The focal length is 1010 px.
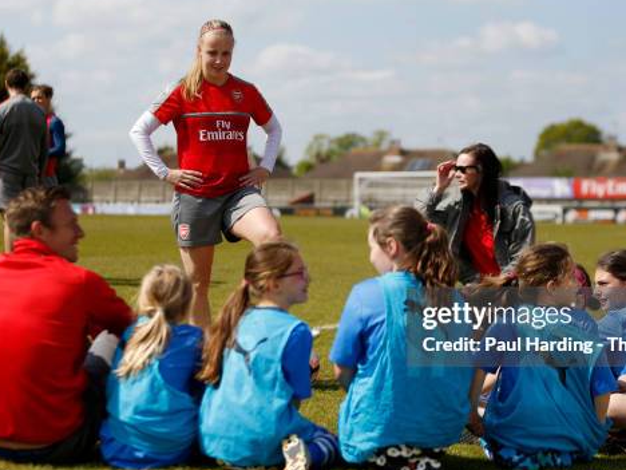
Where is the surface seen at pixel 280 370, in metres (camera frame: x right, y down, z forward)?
(-0.14, 0.57, 4.30)

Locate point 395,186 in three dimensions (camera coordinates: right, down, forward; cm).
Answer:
(545, -319, 6705)

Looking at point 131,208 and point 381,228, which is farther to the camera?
point 131,208

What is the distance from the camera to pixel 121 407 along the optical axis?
4361 millimetres

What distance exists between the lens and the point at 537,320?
467 centimetres

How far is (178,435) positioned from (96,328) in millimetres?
616

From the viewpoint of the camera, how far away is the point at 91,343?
4600 millimetres

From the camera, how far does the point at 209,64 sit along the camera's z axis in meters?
6.73

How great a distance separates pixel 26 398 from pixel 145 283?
686 millimetres

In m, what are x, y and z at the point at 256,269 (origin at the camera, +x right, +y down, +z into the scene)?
(-0.25, 0.15, 4.46)

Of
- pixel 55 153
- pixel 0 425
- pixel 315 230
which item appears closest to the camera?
pixel 0 425

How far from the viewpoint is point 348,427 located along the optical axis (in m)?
4.48

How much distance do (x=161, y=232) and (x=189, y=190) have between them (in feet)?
69.7

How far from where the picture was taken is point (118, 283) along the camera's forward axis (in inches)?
506

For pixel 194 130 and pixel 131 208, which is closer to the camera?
pixel 194 130

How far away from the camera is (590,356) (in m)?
4.68

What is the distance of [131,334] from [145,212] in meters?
55.7

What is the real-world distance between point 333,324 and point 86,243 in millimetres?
12798

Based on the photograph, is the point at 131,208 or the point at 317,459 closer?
the point at 317,459

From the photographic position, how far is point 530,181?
71.0 metres

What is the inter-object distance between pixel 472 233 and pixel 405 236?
2.63m

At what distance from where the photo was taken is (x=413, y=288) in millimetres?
4420

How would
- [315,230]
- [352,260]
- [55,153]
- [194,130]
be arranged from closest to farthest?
[194,130] < [55,153] < [352,260] < [315,230]
